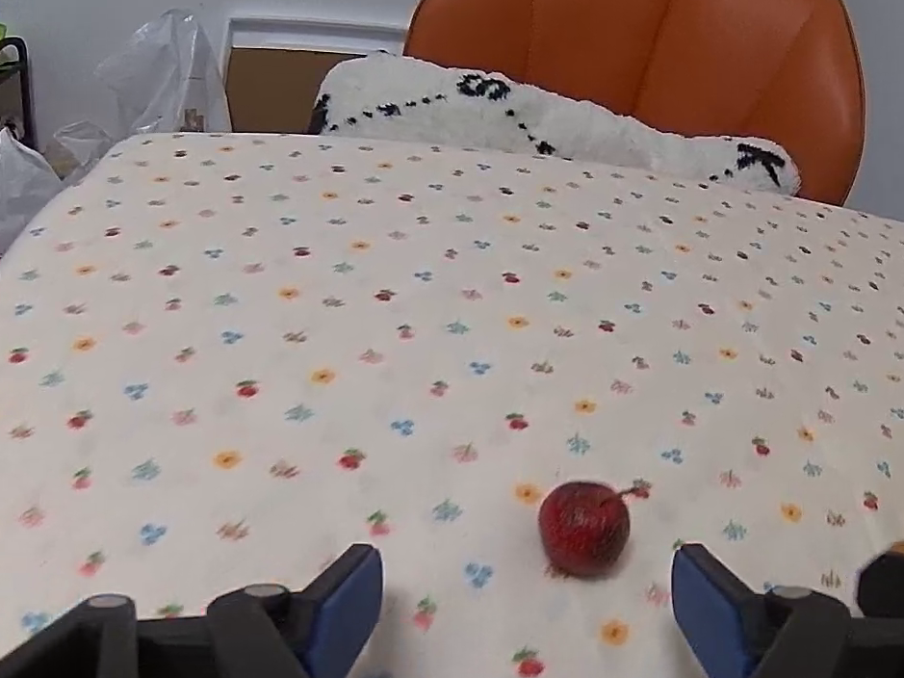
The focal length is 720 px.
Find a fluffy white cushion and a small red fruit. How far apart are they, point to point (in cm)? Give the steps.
Fluffy white cushion: pixel (558, 129), depth ≈ 64.5 cm
Small red fruit: pixel (584, 528), depth ≈ 18.5 cm
Gap in the image plane ≈ 28.0 cm
Depth gap = 64.5 - 18.5 = 46.0 cm
Straight-line distance = √(gap in the image plane² + depth gap²) = √(28.0² + 46.0²) = 53.9 cm
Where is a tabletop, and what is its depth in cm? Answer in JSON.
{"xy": [345, 343], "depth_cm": 24.7}
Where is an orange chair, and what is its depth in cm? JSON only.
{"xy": [634, 33], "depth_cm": 70.1}
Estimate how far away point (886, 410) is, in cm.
28.6
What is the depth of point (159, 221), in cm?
28.2
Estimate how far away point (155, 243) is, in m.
0.269
